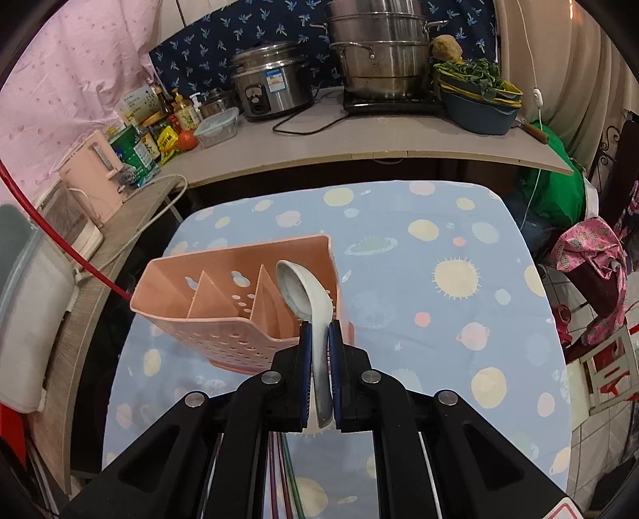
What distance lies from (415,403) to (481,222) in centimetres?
37.0

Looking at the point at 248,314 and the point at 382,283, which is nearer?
the point at 248,314

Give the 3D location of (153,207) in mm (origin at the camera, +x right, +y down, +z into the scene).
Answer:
(-391, -142, 470)

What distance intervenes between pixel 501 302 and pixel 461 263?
7.8cm

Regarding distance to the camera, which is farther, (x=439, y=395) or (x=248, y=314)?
(x=248, y=314)

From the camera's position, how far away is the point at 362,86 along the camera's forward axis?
0.531 metres

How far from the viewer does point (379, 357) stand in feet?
0.827

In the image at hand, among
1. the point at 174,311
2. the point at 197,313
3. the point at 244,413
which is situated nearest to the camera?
the point at 244,413

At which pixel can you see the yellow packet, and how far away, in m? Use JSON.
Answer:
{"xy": [167, 141], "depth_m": 0.714}

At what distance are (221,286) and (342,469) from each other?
22.4 centimetres

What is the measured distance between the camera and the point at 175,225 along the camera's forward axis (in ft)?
2.057

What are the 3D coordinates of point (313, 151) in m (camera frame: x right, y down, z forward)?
(-0.017, -0.251, 0.492)

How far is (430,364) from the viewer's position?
232 mm

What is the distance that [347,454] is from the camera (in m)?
0.197

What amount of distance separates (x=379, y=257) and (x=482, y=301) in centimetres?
15.2

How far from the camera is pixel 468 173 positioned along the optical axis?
1.823 feet

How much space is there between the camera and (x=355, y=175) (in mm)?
539

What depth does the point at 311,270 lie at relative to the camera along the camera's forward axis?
0.200m
